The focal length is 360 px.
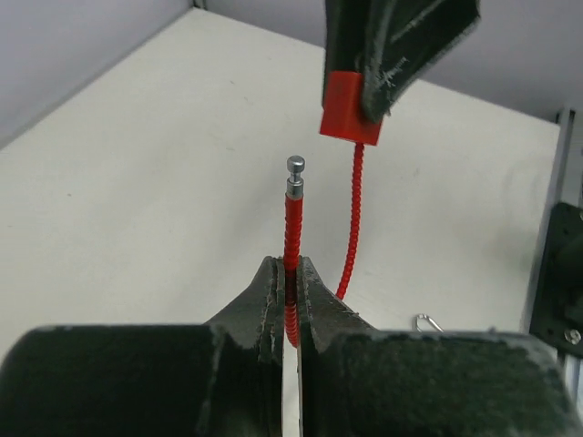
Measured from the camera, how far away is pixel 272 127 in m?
0.536

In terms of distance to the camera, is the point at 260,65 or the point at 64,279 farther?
the point at 260,65

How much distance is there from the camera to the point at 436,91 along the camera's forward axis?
586 mm

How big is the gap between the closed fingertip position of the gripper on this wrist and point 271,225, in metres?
0.296

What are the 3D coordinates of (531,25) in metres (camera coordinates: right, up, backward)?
(0.348, 0.285, -0.513)

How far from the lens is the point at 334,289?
0.401m

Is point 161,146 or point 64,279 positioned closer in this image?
point 64,279

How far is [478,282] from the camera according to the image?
40.7 cm

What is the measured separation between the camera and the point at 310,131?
53.2 cm

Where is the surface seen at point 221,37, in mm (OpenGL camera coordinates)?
(-131, 344, -662)

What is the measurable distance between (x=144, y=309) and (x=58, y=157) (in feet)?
0.904

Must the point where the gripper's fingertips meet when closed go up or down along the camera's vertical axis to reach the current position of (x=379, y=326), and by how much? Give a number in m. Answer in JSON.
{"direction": "down", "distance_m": 0.093}

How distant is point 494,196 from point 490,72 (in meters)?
0.248

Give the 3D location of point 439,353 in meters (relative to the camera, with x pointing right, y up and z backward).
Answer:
(0.014, -0.012, -0.033)

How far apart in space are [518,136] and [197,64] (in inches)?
21.03

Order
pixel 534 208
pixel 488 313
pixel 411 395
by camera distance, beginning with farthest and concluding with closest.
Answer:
1. pixel 534 208
2. pixel 488 313
3. pixel 411 395

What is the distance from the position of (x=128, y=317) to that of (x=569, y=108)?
714 mm

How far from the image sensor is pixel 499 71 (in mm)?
578

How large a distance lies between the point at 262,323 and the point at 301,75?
0.593 metres

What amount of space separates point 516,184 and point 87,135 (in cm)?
61.5

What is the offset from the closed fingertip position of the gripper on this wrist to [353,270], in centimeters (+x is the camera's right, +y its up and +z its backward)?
(7.1, -3.8, -26.3)

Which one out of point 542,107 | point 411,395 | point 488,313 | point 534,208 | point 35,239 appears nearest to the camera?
point 411,395

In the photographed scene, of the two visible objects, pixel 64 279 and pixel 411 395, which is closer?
pixel 411 395

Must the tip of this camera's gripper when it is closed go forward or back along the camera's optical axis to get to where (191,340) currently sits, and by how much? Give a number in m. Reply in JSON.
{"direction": "back", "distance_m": 0.116}

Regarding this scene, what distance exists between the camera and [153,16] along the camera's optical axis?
680mm

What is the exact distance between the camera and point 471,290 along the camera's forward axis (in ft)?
1.318

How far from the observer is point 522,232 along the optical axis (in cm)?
44.3
